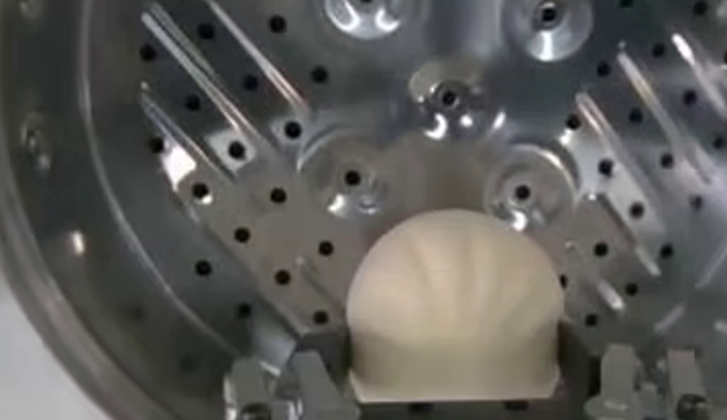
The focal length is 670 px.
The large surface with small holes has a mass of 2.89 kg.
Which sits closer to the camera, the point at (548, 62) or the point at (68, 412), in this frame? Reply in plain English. The point at (548, 62), by the look of it.
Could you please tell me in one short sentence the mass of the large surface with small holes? Its mass is 2.89 kg.
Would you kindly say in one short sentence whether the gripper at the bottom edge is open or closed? The gripper appears to be open, with its two sides spread apart.
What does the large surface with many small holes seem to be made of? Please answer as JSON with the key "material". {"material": "metal"}
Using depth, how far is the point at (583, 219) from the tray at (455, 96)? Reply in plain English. It's about 77 mm.
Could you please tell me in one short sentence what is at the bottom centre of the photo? It is a cream-coloured, rounded object with shallow ridges and a flat bottom edge.
